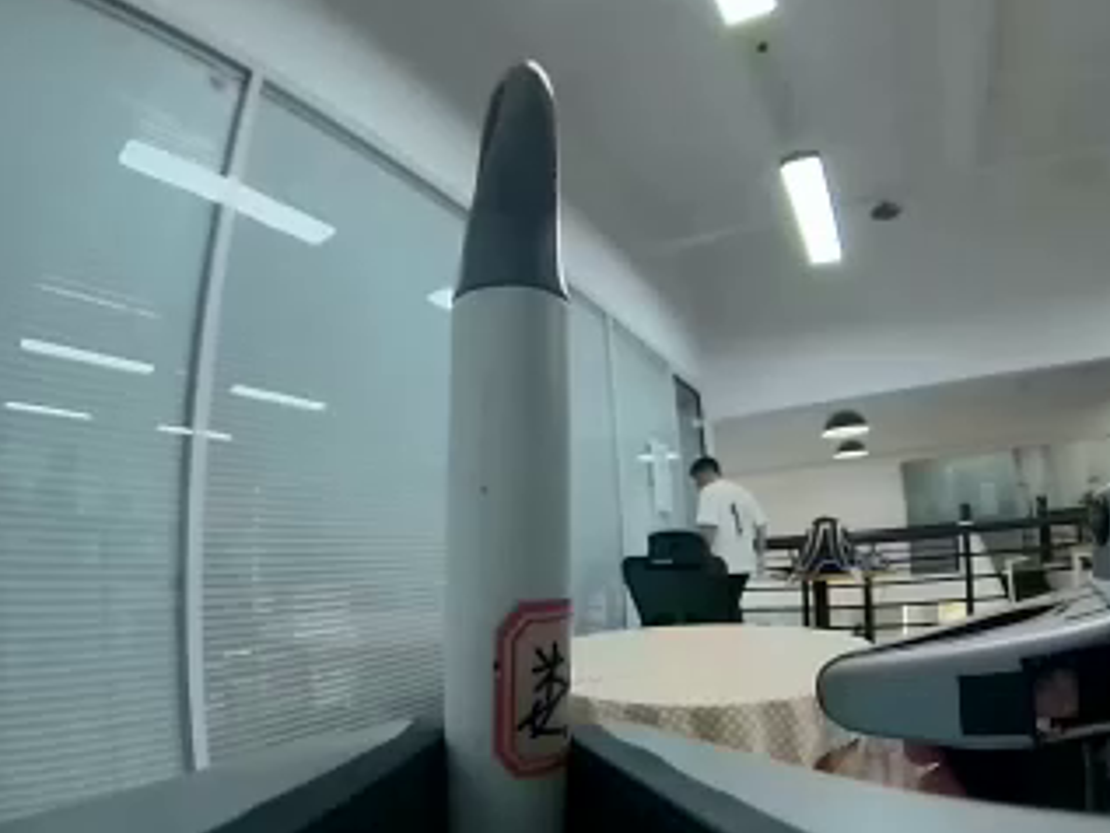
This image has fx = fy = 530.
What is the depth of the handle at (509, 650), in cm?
9.5
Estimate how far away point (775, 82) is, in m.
2.356
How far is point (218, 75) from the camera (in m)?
1.129
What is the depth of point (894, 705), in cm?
14.2
